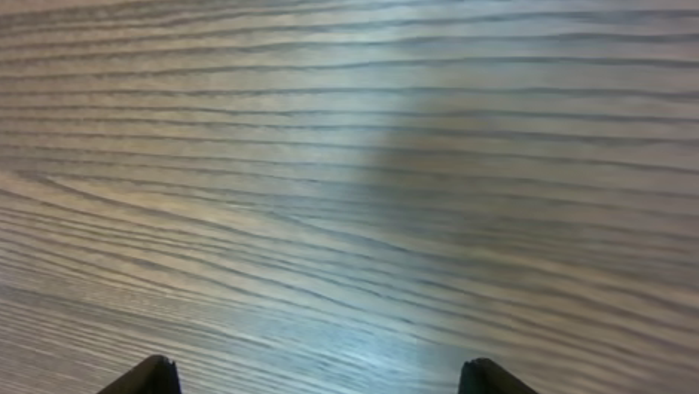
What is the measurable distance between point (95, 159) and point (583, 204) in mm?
232

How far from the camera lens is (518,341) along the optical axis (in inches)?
9.01

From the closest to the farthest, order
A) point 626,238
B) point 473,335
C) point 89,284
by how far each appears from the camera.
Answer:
point 626,238
point 473,335
point 89,284

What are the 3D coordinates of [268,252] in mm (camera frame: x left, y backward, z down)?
(41, -238, 27)

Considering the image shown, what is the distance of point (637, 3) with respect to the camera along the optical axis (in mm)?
186

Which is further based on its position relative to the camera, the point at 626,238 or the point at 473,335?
the point at 473,335

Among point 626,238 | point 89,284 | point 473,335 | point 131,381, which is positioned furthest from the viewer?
point 89,284

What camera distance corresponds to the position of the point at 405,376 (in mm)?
244

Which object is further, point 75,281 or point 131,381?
point 75,281

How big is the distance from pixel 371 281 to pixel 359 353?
41 millimetres

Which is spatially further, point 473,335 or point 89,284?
point 89,284

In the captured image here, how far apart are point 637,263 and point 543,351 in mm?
56

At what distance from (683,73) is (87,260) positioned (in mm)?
292

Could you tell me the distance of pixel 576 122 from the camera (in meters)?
0.20

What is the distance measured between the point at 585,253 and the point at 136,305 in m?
0.23

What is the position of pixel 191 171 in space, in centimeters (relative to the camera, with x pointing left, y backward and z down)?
(7.8, -23.4, -1.2)

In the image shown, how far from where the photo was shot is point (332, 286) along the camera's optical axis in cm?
23.7

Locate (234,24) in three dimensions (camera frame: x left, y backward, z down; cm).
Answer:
(5.1, -21.2, -7.6)

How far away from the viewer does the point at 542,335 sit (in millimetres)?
226

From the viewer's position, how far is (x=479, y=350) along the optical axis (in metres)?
0.23

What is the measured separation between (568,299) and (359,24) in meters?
0.15

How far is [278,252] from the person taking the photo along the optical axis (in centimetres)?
23.7

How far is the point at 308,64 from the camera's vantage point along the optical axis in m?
0.21
